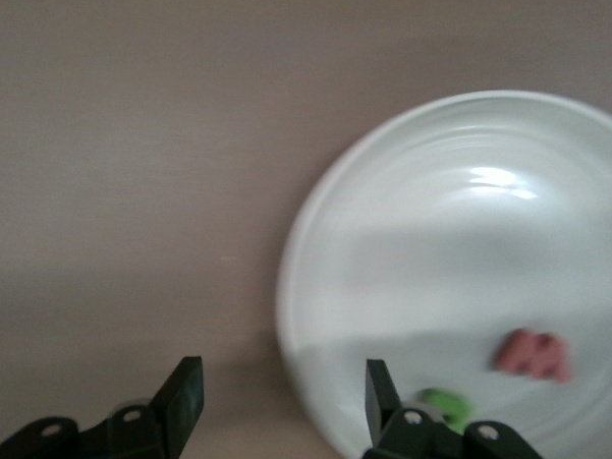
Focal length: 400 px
<question>How far is the surface at 219,24 to the surface at 582,205?
(1) 3.7 inches (2) 8.1 inches</question>
<answer>(2) 8.1 inches</answer>
<question>How far is it from the surface at 50,388 over to the surface at 270,9?
(1) 9.4 inches (2) 16.8 inches</question>
<answer>(1) 9.4 inches</answer>
<question>What distance is the surface at 270,9 from the camera at?
(1) 7.9 inches (2) 15.6 inches</question>
<answer>(1) 7.9 inches</answer>
<question>distance from camera to the surface at 219,24?
(1) 3.7 inches (2) 8.0 inches (3) 17.2 inches</question>
<answer>(2) 8.0 inches</answer>
<question>Distance between the surface at 246,290 and the surface at 59,133 please
(1) 9.5 inches (2) 5.1 inches</question>
<answer>(2) 5.1 inches</answer>
<question>distance from camera to the surface at 411,272?
(1) 8.0 inches (2) 11.6 inches</question>
<answer>(1) 8.0 inches</answer>
<question>Tell me how far into the scene the surface at 59,133 sits, measured from the camera.
(1) 8.3 inches (2) 14.6 inches</question>
<answer>(1) 8.3 inches</answer>
